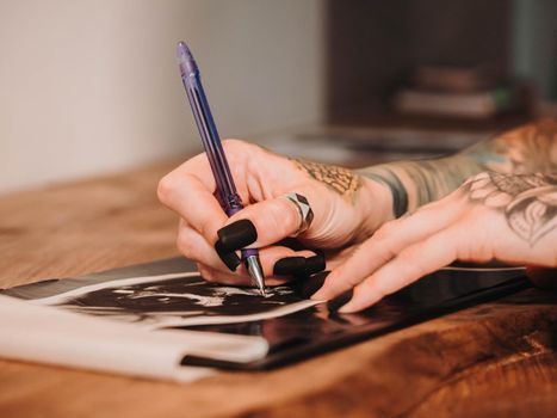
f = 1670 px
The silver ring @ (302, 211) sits 89.2 cm from the camera.
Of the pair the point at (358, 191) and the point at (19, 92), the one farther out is the point at (19, 92).
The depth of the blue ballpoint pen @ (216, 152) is 91.2 cm.
